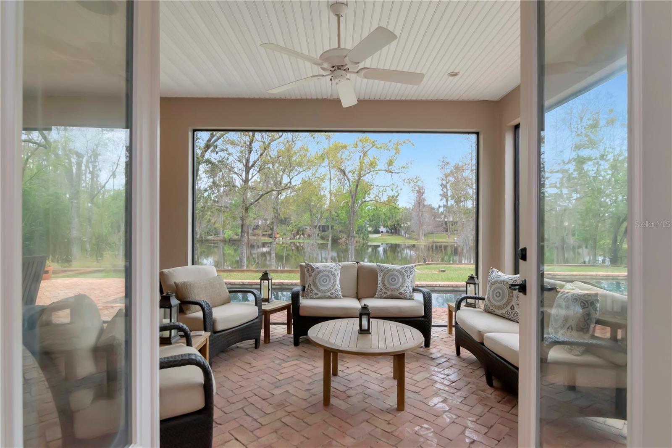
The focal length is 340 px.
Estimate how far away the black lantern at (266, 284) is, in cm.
419.0
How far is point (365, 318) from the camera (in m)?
2.697
